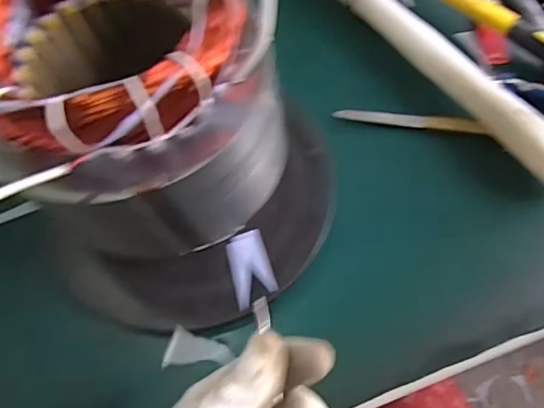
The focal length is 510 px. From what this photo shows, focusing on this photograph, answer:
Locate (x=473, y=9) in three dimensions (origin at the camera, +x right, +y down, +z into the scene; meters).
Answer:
(0.171, -0.165, 0.399)

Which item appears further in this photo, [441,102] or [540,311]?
[441,102]

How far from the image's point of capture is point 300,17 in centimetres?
41.0

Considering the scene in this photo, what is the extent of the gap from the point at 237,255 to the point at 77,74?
0.147 meters

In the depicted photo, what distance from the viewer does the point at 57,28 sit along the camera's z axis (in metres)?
0.284

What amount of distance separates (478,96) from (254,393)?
0.266 m

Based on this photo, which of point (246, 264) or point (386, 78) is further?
point (386, 78)

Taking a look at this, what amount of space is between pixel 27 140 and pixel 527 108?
30.7 centimetres

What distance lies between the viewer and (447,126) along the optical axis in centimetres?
37.9

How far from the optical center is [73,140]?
215 millimetres

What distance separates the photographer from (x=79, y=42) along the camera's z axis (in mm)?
299

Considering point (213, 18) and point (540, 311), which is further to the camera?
point (540, 311)

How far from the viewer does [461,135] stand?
1.252 feet

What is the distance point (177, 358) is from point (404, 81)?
0.958 ft

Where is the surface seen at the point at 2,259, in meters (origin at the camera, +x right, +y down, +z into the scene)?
(-0.195, 0.039, 0.417)

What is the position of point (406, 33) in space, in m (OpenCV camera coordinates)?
(0.107, -0.137, 0.384)

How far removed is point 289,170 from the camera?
372 millimetres

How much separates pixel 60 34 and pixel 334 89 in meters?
0.197

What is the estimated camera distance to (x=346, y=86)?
39.9cm

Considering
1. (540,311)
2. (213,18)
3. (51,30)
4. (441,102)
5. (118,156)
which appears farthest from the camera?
(441,102)

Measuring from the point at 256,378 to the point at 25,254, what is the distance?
27.2 cm

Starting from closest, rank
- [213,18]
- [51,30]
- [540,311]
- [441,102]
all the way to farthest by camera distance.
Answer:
[213,18]
[51,30]
[540,311]
[441,102]

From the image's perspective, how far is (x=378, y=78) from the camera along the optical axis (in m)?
0.400
